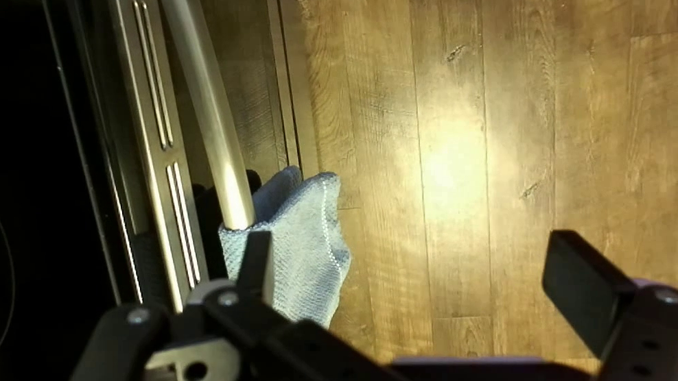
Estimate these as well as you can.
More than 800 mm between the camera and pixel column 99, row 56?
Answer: nope
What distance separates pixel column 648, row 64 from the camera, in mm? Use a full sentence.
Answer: Pixel column 648, row 64 lies at roughly 1126 mm from the camera.
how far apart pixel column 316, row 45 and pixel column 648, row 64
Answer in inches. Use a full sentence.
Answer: Pixel column 316, row 45 and pixel column 648, row 64 sit about 28.6 in from each other.
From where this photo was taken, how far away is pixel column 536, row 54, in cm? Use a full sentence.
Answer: Looking through the camera, pixel column 536, row 54 is about 114.1 cm away.
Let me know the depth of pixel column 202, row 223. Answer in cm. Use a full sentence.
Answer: In this image, the depth of pixel column 202, row 223 is roughly 44.6 cm.
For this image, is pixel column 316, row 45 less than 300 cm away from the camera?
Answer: yep
